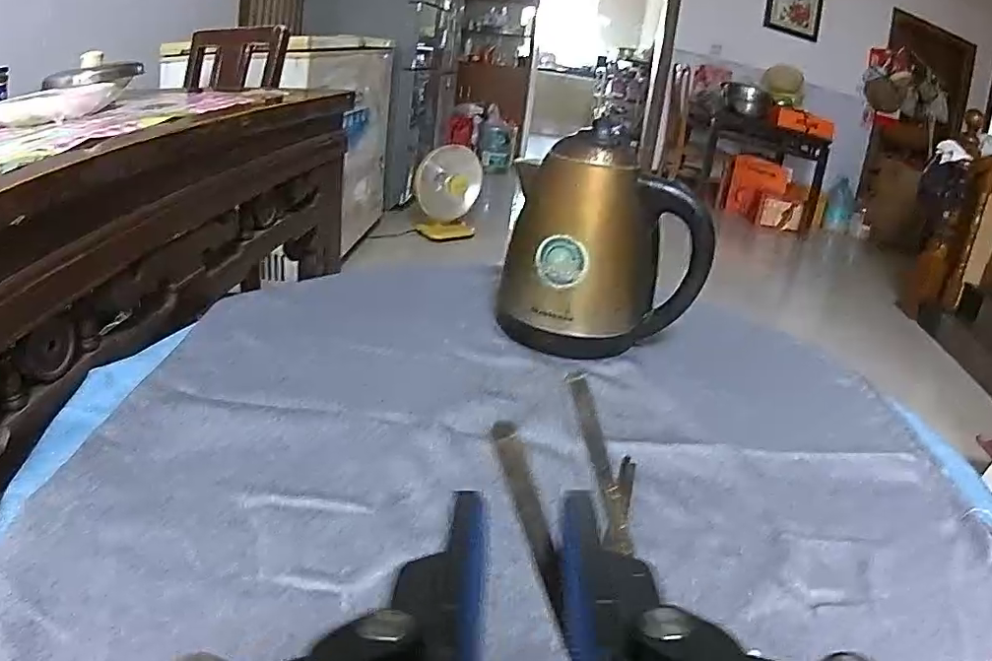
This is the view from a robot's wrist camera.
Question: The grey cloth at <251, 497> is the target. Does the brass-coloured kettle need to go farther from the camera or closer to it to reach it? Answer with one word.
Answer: closer

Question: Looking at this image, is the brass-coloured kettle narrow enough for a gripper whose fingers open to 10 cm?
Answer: nope

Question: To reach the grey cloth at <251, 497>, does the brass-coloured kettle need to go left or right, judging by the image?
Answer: left

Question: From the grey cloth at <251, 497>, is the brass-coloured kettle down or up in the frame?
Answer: up

